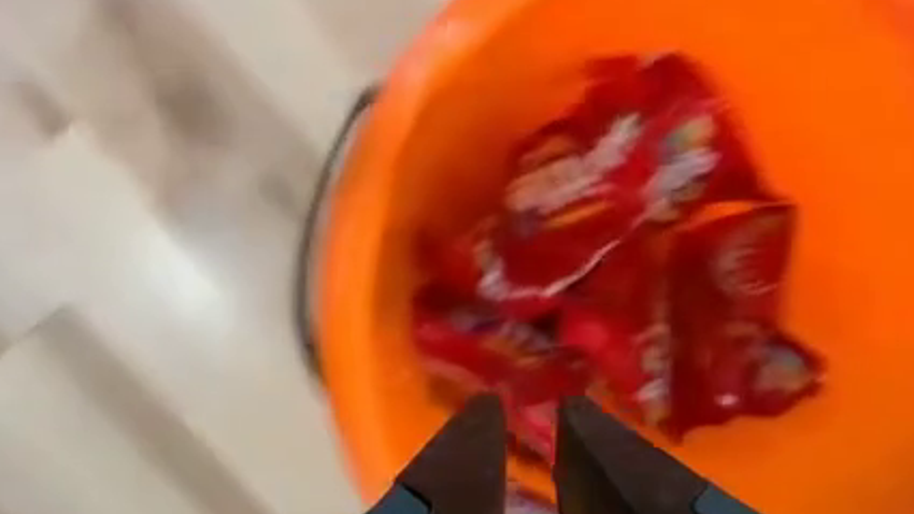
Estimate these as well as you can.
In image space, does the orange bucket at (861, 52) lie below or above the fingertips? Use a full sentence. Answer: In the camera image, the orange bucket at (861, 52) is above the fingertips.
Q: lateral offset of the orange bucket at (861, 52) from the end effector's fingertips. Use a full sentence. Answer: Measured left/right from the fingertips, the orange bucket sits 78 millimeters right.
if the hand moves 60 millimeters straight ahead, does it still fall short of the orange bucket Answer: Yes.
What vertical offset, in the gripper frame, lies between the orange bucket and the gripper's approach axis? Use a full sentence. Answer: The TCP, moving up or down in the tool frame to center on the orange bucket, needs to go 56 millimeters up.
